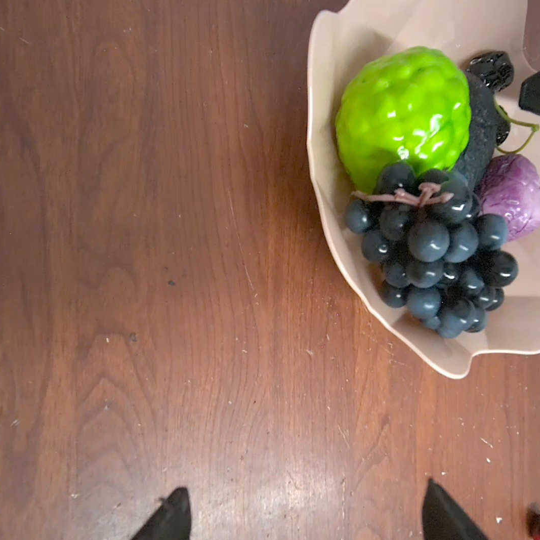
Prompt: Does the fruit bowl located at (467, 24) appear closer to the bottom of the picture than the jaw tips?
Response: No.

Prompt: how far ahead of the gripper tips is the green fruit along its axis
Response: 13 centimeters.

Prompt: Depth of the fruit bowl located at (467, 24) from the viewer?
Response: Roughly 25 centimeters.

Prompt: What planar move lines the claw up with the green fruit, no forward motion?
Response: Approximately 5 centimeters right and 9 centimeters up.

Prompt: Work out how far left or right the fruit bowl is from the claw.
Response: 12 centimeters right, roughly.

